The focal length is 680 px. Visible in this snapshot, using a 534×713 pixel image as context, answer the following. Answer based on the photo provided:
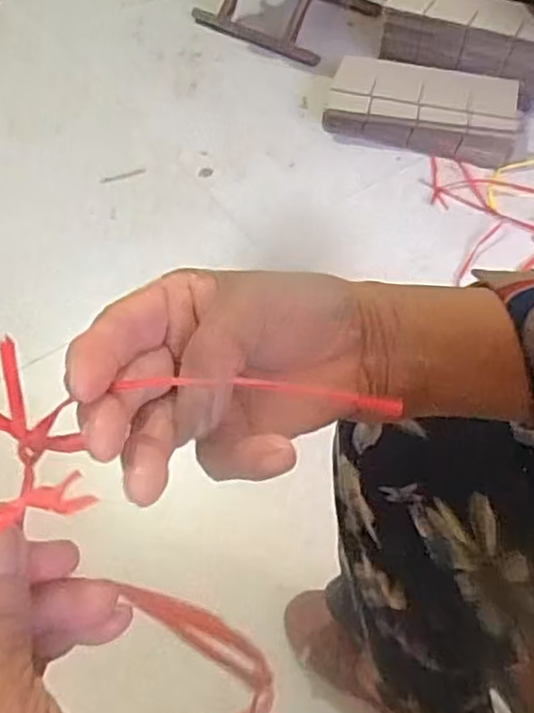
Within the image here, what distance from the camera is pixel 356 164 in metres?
1.19

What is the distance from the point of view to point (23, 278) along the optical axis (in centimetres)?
109.1

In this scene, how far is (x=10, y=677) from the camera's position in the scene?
0.21 meters

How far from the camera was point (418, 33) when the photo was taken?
1.28 m

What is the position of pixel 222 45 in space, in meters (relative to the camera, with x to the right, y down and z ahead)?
(-0.096, -0.689, 1.408)

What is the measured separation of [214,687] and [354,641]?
0.15m

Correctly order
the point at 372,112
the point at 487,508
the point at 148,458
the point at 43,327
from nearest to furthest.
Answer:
the point at 148,458 < the point at 487,508 < the point at 43,327 < the point at 372,112

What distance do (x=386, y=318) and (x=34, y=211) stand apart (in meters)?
0.98

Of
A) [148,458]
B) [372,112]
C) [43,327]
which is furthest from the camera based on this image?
[372,112]

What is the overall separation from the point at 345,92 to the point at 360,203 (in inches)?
9.20

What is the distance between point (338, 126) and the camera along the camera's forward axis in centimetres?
120.6

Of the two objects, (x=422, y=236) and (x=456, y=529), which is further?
(x=422, y=236)

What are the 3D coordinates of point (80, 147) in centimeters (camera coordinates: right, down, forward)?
(-34.5, -39.5, 122.3)

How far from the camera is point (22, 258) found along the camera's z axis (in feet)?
3.62

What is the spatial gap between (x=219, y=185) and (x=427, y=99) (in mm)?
417

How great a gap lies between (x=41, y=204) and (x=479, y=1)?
2.954 feet

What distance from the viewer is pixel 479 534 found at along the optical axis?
0.40 meters

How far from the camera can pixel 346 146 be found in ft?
3.94

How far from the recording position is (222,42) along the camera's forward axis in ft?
4.63

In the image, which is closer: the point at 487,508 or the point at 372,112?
the point at 487,508

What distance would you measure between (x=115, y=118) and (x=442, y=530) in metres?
1.09

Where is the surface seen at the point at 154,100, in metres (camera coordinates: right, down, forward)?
(-0.221, -0.514, 1.289)

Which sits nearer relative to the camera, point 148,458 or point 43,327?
point 148,458
